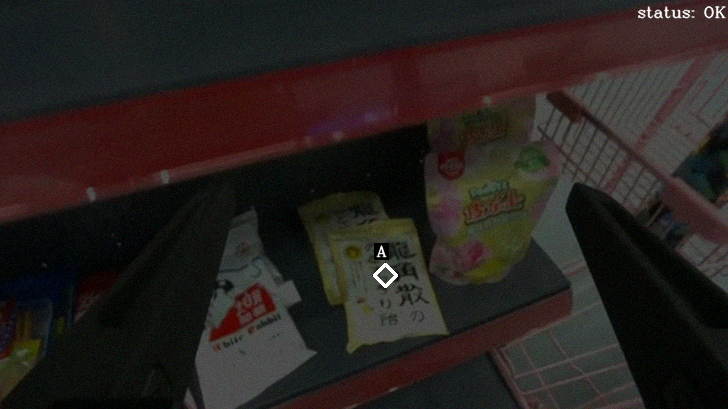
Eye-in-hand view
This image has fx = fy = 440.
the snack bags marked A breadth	123 mm
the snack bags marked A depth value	595 mm
